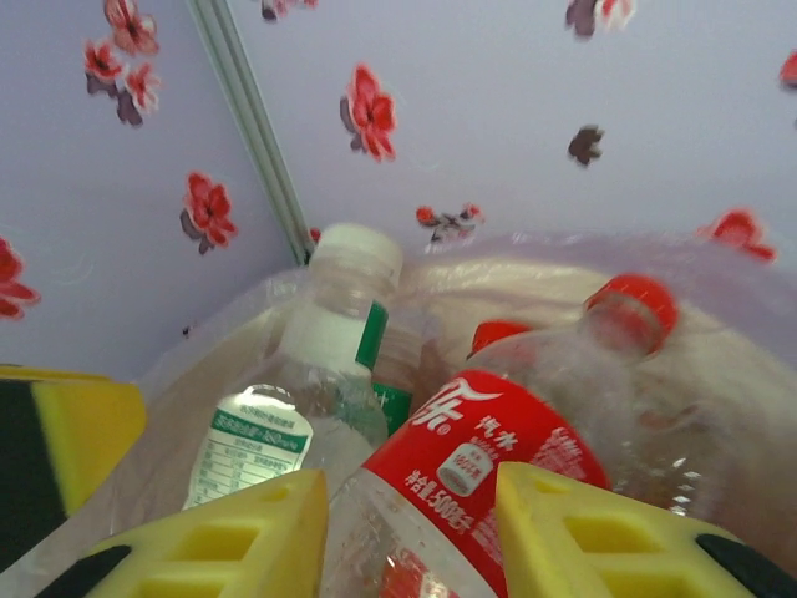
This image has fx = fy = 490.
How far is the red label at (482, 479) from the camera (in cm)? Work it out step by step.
Actual size: about 4.4 cm
Endpoints: (437, 527), (550, 408)
Apparent size = sqrt((550 - 437)^2 + (527 - 408)^2) = 164 px
Distance from the camera = focal length * actual size / apparent size = 490 * 4.4 / 164 = 13.1 cm
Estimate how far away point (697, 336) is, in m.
0.18
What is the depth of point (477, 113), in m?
0.52
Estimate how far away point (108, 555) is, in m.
0.06
